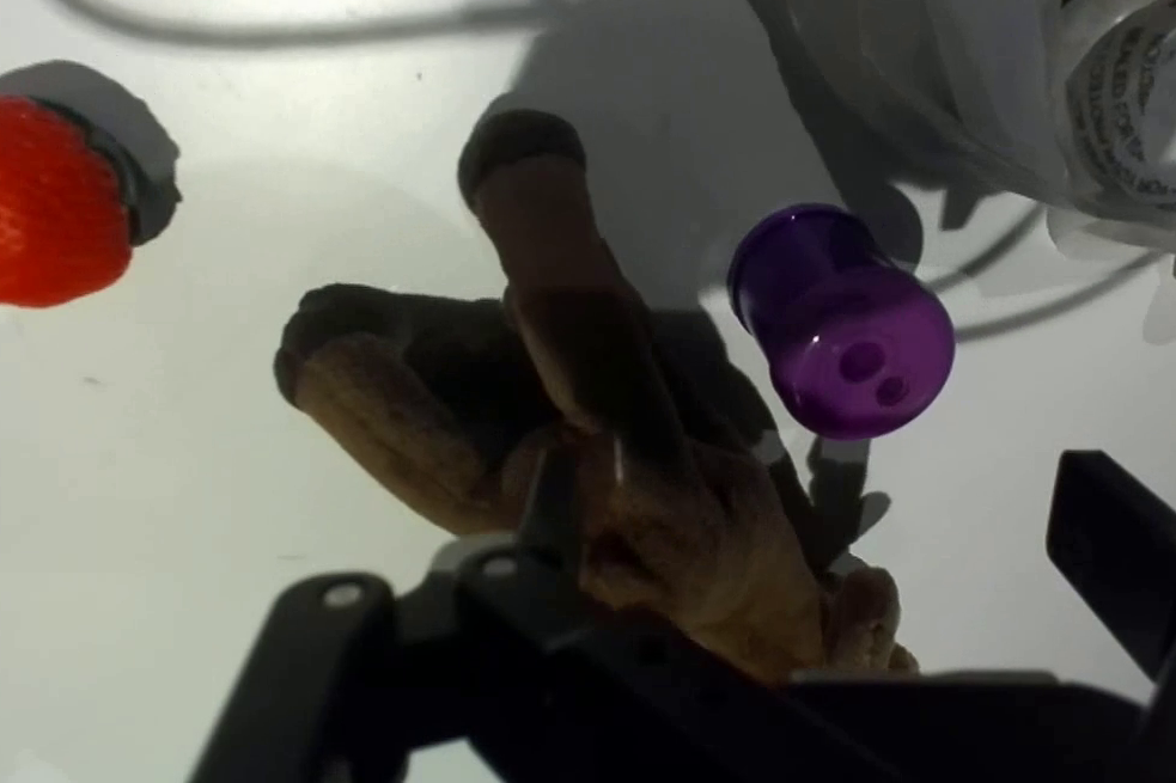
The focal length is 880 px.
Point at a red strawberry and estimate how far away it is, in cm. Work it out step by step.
Pixel: (6, 202)
Opposite edges: (8, 97), (8, 303)
Apparent size = 303 - 97 = 206 px
True size ≈ 4.3 cm
Depth = focal length × true size / apparent size = 880 × 4.3 / 206 = 18.4 cm
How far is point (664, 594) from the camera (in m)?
0.185
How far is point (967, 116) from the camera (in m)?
0.178
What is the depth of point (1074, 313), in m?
0.283
